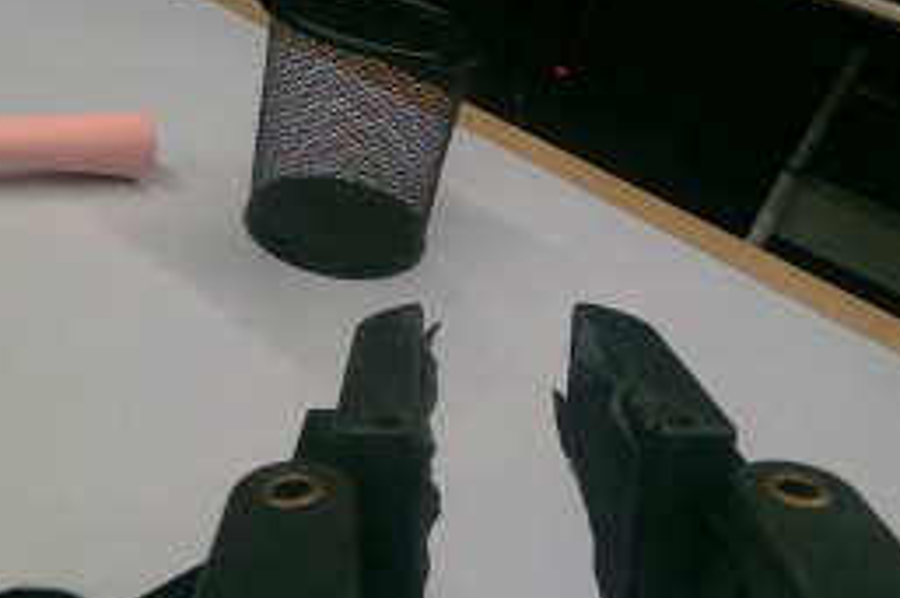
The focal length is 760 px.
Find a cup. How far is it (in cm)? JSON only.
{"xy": [369, 64], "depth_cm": 27.0}
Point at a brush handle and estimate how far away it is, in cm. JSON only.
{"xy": [103, 145], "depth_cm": 32.4}
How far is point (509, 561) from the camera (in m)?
0.22
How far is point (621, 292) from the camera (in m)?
0.37
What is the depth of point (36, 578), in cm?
18.2
